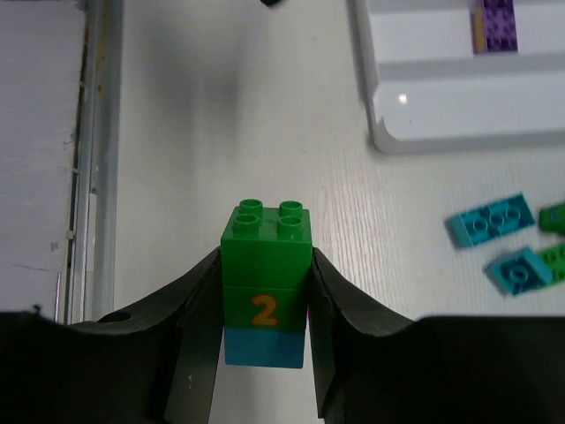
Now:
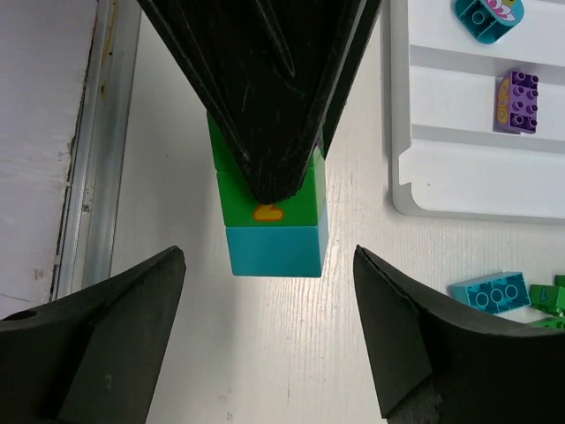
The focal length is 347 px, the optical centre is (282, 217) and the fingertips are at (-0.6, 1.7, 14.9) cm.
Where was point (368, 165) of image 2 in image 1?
[345, 114]
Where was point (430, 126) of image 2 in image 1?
[400, 62]
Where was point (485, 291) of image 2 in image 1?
[483, 217]
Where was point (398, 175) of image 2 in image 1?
[375, 117]
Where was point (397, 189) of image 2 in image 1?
[376, 131]
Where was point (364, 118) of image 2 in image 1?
[334, 70]
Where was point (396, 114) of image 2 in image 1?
[364, 59]
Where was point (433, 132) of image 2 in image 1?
[405, 68]
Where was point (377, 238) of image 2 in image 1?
[363, 180]
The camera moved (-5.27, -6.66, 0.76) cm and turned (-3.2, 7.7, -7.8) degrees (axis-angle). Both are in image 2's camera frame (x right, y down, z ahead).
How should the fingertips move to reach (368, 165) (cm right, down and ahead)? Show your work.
In image 1: (345, 114)
Lens distortion: small
Without the rotation = (345, 114) rotated by (3.2, -7.7, 7.8) degrees = (313, 101)
Disparity in y = 101 − 165 = -64 px
Pixels from centre = 101 − 217 = -116 px
Depth = (focal length × move down − pixels from centre × move ahead) ÷ disparity = (347 × (-6.66) − (-116) × 0.76) ÷ (-64) = (-2311.02 − (-88.16)) ÷ (-64) = -2222.86 ÷ (-64) = 34.7 cm
Right of the camera = (x − centre x) × depth ÷ focal length = (368 − 282) × 34.7 ÷ 347 = 8.6 cm
Down from the camera = (y − centre y) × depth ÷ focal length = (165 − 217) × 34.7 ÷ 347 = -5.2 cm
From the fingertips = (right, down, depth) − fingertips = (8.6, -5.2, 34.7) − (-0.6, 1.7, 14.9) = (9.2, -6.9, 19.8) cm
Between the fingers? no
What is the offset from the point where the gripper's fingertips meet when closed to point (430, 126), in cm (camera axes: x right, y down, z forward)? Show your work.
In image 1: (400, 62)
Lens distortion: small
Without the rotation = (400, 62) rotated by (3.2, -7.7, 7.8) degrees = (373, 59)
Disparity in y = 59 − 126 = -67 px
Pixels from centre = 59 − 217 = -158 px
Depth = (focal length × move down − pixels from centre × move ahead) ÷ disparity = (347 × (-6.66) − (-158) × 0.76) ÷ (-67) = (-2311.02 − (-120.08)) ÷ (-67) = -2190.94 ÷ (-67) = 32.7 cm
Right of the camera = (x − centre x) × depth ÷ focal length = (430 − 282) × 32.7 ÷ 347 = 13.9 cm
Down from the camera = (y − centre y) × depth ÷ focal length = (126 − 217) × 32.7 ÷ 347 = -8.6 cm
From the fingertips = (right, down, depth) − fingertips = (13.9, -8.6, 32.7) − (-0.6, 1.7, 14.9) = (14.5, -10.3, 17.8) cm
Between the fingers? no
